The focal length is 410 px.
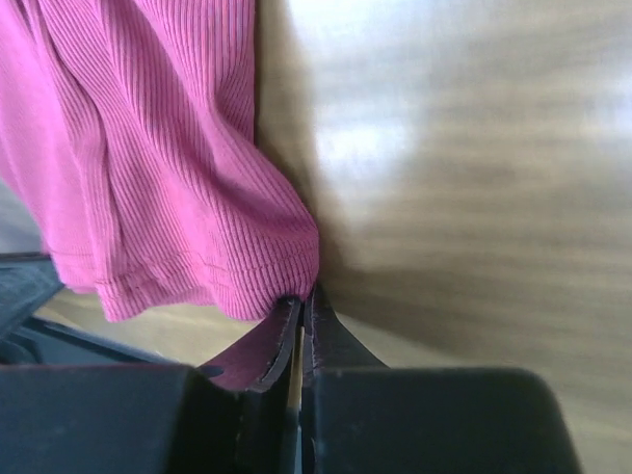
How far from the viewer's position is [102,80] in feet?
0.458

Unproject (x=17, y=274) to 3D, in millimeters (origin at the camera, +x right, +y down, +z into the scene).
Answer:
(-153, 19, 209)

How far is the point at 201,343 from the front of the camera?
209mm

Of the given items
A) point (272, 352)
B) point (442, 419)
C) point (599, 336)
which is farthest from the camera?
point (599, 336)

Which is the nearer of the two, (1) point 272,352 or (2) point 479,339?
(1) point 272,352

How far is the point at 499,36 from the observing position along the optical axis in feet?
0.288

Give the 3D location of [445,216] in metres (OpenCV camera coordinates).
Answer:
(0.036, -0.006, 0.113)

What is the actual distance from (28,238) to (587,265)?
28.1 centimetres

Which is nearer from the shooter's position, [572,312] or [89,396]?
[89,396]

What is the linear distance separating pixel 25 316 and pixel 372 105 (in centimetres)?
20.9

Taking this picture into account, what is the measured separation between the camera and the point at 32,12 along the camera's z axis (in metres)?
0.134

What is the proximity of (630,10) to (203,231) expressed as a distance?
0.401 feet

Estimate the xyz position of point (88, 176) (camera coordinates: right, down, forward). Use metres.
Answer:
(-0.085, -0.023, 0.153)

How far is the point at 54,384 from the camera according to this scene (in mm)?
33

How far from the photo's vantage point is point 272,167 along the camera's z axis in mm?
126

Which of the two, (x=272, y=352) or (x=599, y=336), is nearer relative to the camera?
(x=272, y=352)

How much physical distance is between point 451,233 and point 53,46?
0.144 meters

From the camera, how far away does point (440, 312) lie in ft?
0.424

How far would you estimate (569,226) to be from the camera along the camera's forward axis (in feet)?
0.325

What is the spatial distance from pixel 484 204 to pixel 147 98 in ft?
0.341

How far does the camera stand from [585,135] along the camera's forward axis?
89 mm

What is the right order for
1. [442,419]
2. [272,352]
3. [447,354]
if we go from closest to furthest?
[442,419] < [272,352] < [447,354]

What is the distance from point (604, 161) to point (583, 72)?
20 mm
